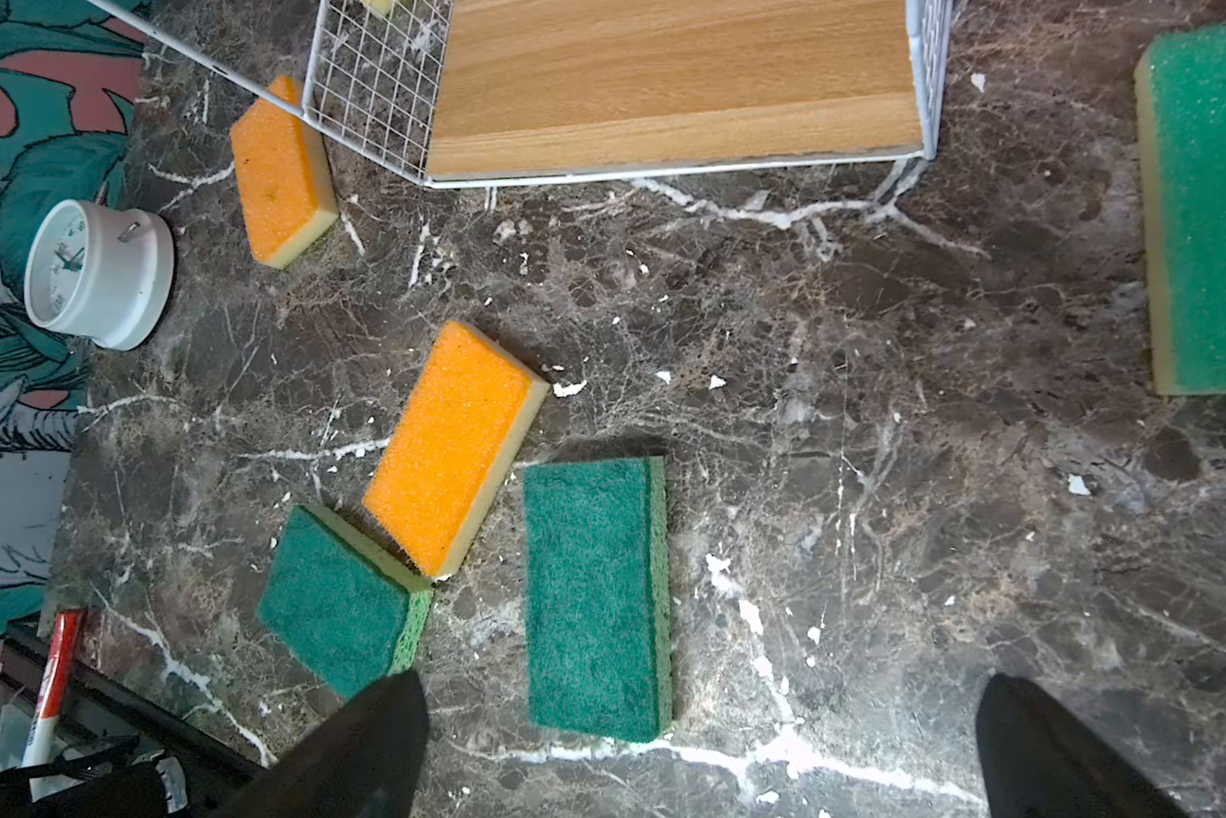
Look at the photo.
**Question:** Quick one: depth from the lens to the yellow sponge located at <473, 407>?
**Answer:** 12.3 inches

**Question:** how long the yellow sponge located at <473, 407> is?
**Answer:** 4.7 inches

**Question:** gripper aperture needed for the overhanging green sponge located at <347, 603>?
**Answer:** 3.1 inches

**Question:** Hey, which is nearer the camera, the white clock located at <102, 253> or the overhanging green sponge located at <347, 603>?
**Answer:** the overhanging green sponge

